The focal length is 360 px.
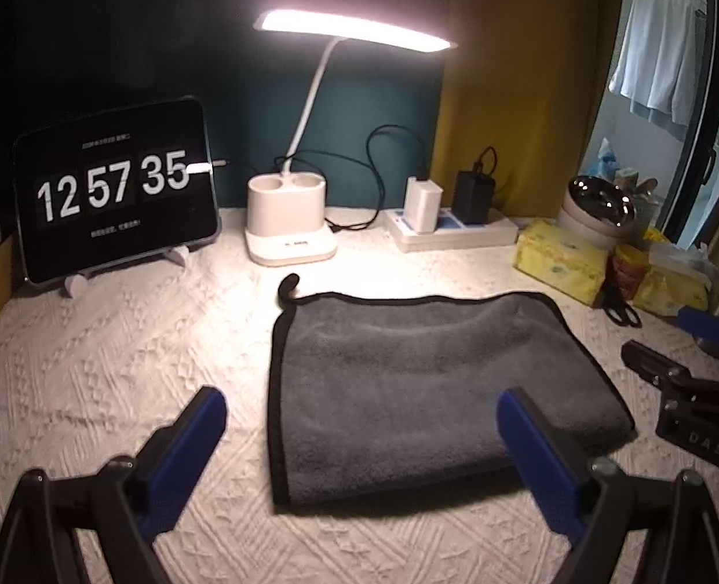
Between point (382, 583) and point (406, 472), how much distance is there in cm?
7.1

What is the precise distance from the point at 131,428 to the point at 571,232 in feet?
1.802

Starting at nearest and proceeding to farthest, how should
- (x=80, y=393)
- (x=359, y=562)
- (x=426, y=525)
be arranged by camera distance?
(x=359, y=562), (x=426, y=525), (x=80, y=393)

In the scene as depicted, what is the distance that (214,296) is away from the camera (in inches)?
12.73

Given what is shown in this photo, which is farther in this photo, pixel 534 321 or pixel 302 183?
pixel 302 183

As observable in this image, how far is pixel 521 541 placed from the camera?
16.8 cm

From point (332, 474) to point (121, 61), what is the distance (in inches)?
18.53

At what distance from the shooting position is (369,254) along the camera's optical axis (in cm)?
41.8

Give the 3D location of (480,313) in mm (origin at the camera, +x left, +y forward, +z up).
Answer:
(-116, 325, -21)

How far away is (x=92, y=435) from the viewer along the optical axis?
0.608 feet

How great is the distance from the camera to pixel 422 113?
41.3 cm

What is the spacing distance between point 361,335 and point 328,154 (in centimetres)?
24.9

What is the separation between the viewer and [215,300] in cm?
32.0

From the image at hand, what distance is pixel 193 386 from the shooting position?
241 mm

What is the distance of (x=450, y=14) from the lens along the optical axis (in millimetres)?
328

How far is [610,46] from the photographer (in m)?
0.326

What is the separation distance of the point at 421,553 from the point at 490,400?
0.414 feet

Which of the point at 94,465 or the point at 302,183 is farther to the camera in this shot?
the point at 302,183

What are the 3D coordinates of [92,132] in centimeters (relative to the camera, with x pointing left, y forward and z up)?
(29.9, 28.4, 18.0)

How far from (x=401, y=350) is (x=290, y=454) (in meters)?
0.122

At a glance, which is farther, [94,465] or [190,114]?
[190,114]

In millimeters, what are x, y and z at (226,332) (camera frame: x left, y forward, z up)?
(114, 289, -35)

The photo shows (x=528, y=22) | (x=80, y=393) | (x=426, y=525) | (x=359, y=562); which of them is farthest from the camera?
(x=528, y=22)
